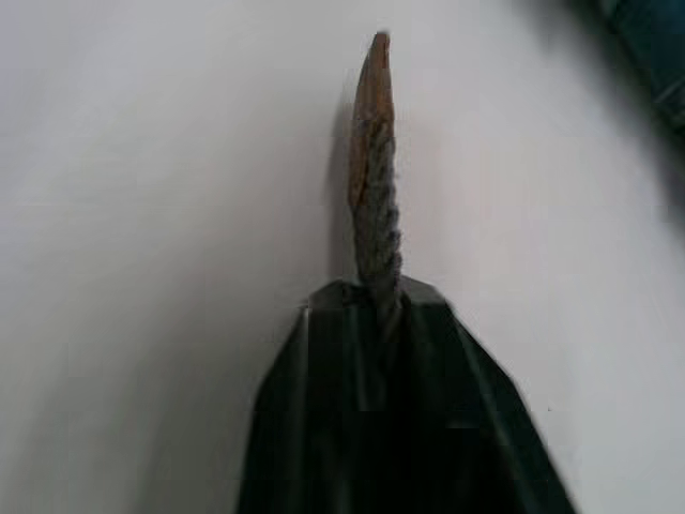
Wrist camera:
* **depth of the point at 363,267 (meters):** 0.09
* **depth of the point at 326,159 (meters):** 0.12
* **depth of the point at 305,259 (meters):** 0.11
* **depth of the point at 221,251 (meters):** 0.11
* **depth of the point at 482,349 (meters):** 0.07
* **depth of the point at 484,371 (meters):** 0.06
